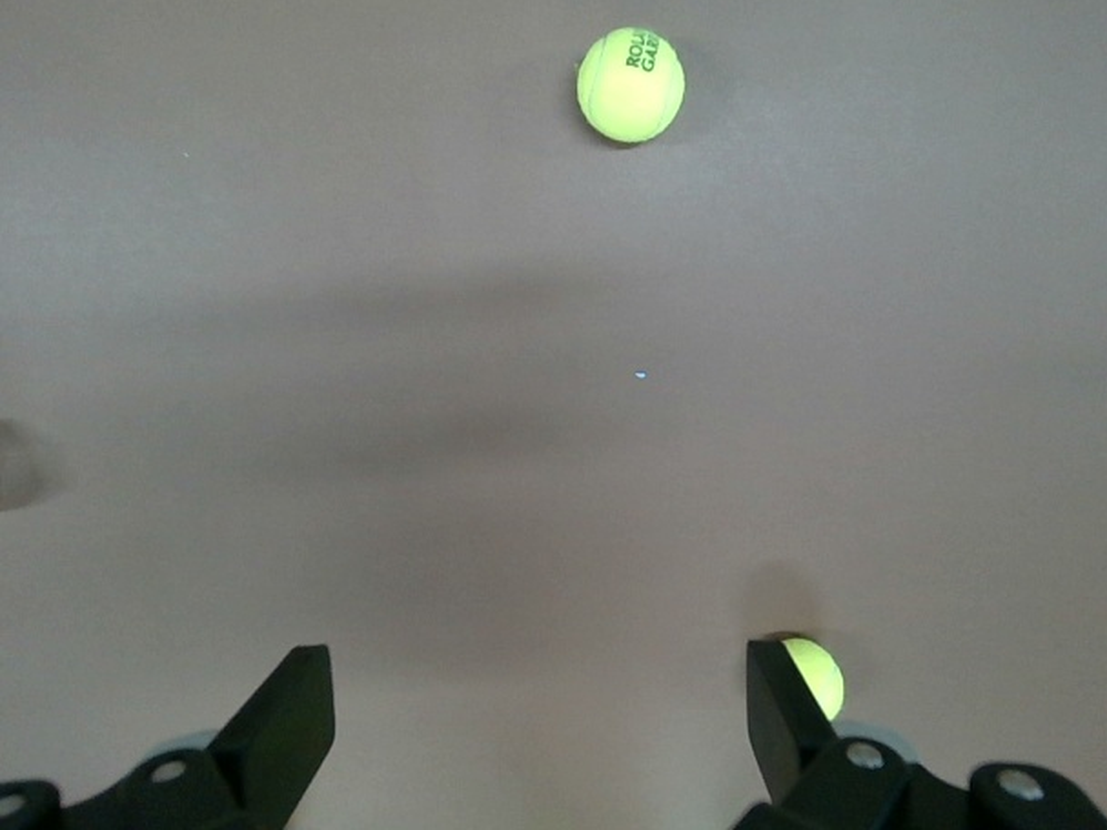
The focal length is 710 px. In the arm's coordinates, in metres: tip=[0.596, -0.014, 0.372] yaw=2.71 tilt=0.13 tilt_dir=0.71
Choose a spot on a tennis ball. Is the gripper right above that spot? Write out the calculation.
Tennis ball: at (629, 73)
Spot straight below the gripper: (594, 359)
Error right in the picture ≈ 0.026 m
Error up in the picture ≈ 0.187 m
Picture right, in the arm's axes = (cos(yaw), sin(yaw)) = (cos(2.71), sin(2.71)) = (-0.908, 0.418)
Picture up, in the arm's axes = (-sin(yaw), cos(yaw)) = (-0.418, -0.908)
Move = error right · picture right + error up · picture up = 0.026 · (-0.908, 0.418) + 0.187 · (-0.418, -0.908) = (-0.102, -0.159) m
Goal = tip + move = (0.596, -0.014) + (-0.102, -0.159) = (0.494, -0.173) m
Distance to move = √((-0.102)² + (-0.159)²) = 0.189 m
Lined up (within 0.02 m)? 0.189 ≥ 0.02, so no
